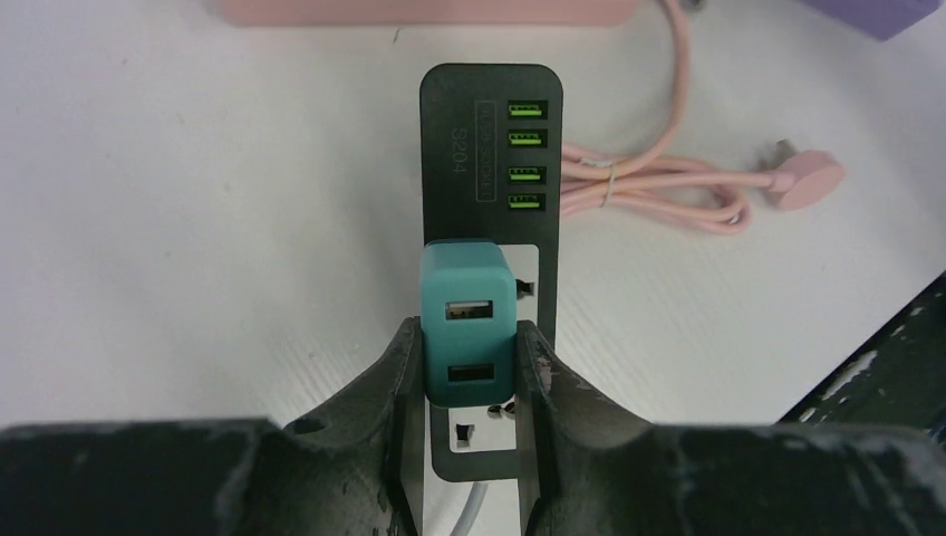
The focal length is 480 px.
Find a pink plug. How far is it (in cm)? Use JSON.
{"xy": [816, 172], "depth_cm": 26.3}
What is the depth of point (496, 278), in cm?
12.5
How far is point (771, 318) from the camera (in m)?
0.285
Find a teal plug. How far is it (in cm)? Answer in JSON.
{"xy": [467, 281], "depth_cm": 12.5}
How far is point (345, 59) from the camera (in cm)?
26.1
